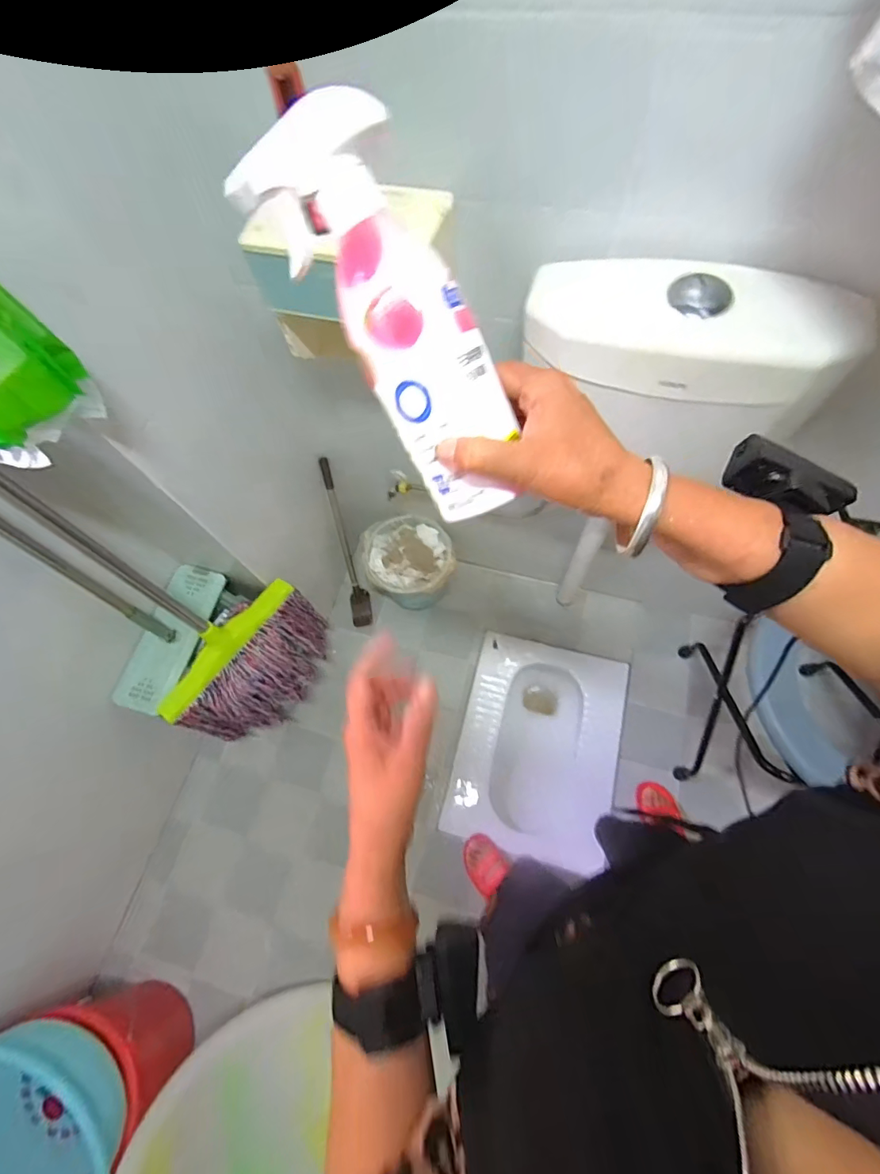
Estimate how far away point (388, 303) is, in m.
0.245
